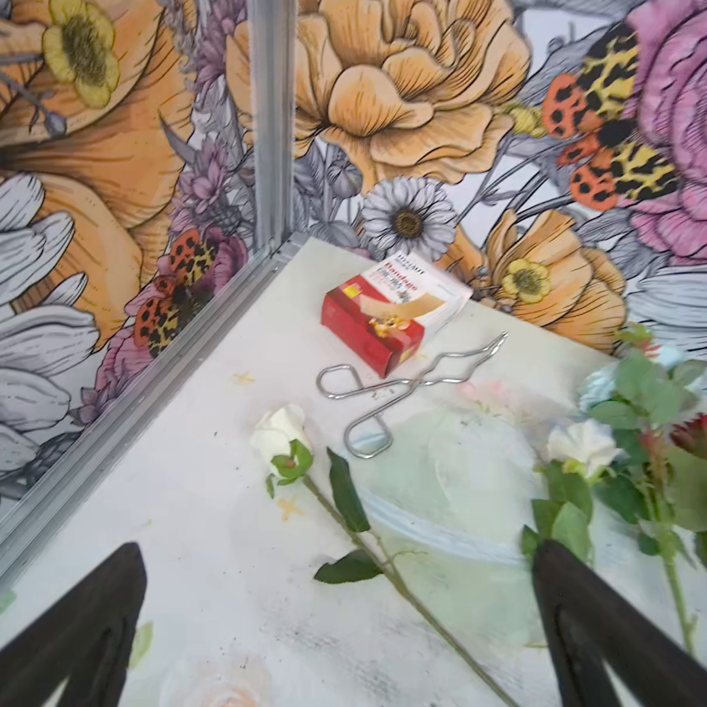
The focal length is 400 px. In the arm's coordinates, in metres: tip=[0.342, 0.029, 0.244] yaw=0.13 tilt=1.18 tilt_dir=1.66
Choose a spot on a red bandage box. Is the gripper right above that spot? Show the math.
Red bandage box: pixel (401, 300)
Where the gripper would land: (310, 657)
Error right in the picture ~ 0.085 m
Error up in the picture ~ 0.303 m
Picture right, in the arm's axes = (cos(yaw), sin(yaw)) = (cos(0.13), sin(0.13)) = (0.992, 0.130)
Picture up, in the arm's axes = (-sin(yaw), cos(yaw)) = (-0.130, 0.992)
Move = error right * picture right + error up * picture up = 0.085 * (0.992, 0.130) + 0.303 * (-0.130, 0.992) = (0.045, 0.312) m
New position = tip + move = (0.342, 0.029) + (0.045, 0.312) = (0.387, 0.341) m
Distance to move = sqrt(0.045**2 + 0.312**2) = 0.315 m
Lined up (within 0.02 m)? 0.315 >= 0.02, so no
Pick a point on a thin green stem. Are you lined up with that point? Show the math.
Thin green stem: pixel (385, 568)
Where the gripper would land: (310, 657)
Error right in the picture ~ 0.058 m
Error up in the picture ~ 0.055 m
Picture right, in the arm's axes = (cos(yaw), sin(yaw)) = (cos(0.13), sin(0.13)) = (0.992, 0.130)
Picture up, in the arm's axes = (-sin(yaw), cos(yaw)) = (-0.130, 0.992)
Move = error right * picture right + error up * picture up = 0.058 * (0.992, 0.130) + 0.055 * (-0.130, 0.992) = (0.050, 0.062) m
New position = tip + move = (0.342, 0.029) + (0.050, 0.062) = (0.392, 0.091) m
Distance to move = sqrt(0.050**2 + 0.062**2) = 0.080 m
Lined up (within 0.02 m)? 0.080 >= 0.02, so no
